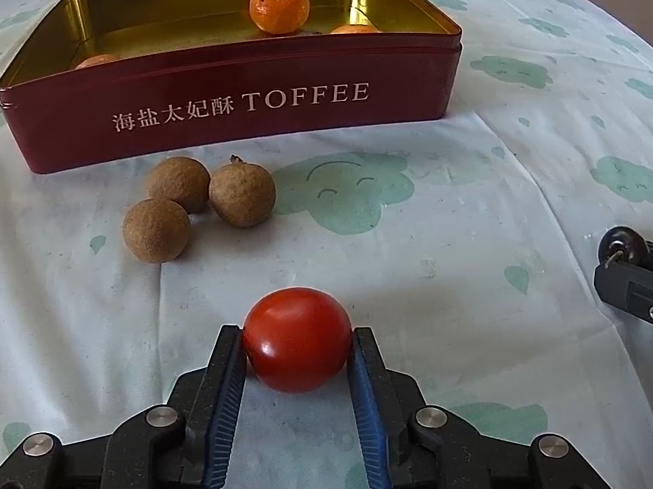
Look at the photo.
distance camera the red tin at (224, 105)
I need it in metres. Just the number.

0.182

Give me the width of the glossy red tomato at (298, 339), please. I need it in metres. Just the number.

0.029

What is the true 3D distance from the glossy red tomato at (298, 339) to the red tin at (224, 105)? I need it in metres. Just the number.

0.120

